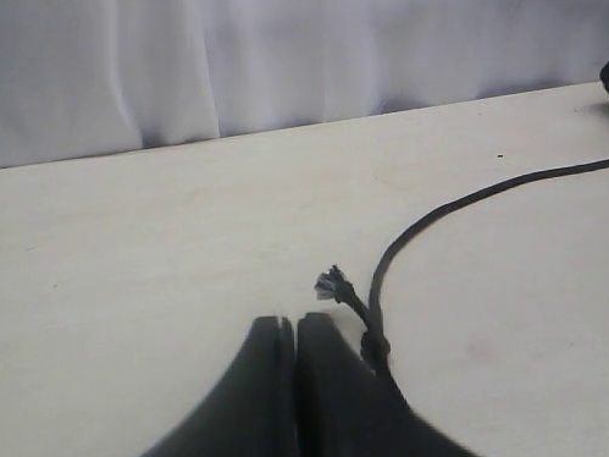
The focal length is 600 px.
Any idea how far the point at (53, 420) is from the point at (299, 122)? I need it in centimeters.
44.0 cm
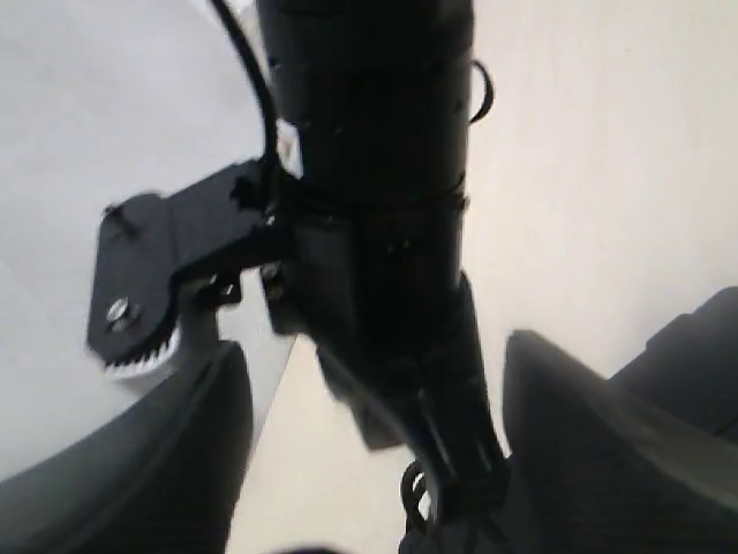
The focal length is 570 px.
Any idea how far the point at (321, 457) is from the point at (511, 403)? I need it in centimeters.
49.7 cm
